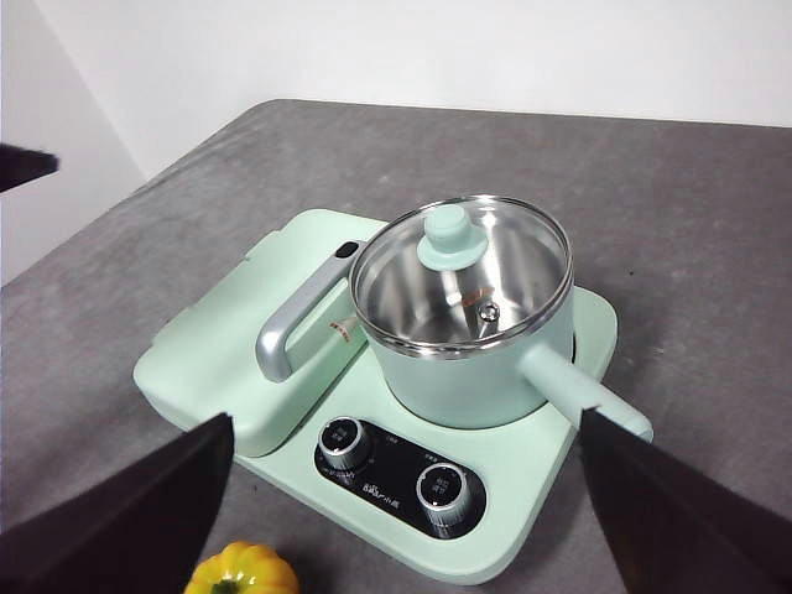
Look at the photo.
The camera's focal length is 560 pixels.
Suppose the image is mirrored so that its top and bottom trade places. Is the yellow pumpkin then on the left or right side? -> Left
Shifting the yellow pumpkin which way, right or left in the camera view, would widen the horizontal gap between it and the lid? -> Left
